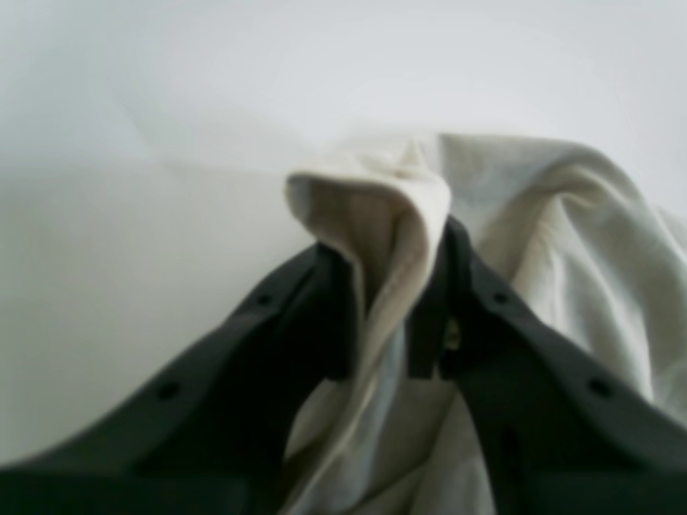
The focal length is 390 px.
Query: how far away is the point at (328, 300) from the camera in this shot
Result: 3.5 in
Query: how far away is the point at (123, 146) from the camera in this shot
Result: 4.7 in
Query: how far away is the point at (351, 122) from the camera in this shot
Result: 5.4 in
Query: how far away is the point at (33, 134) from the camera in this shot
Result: 4.5 in
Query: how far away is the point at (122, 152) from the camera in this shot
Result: 4.7 in
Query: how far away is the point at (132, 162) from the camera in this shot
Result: 4.7 in
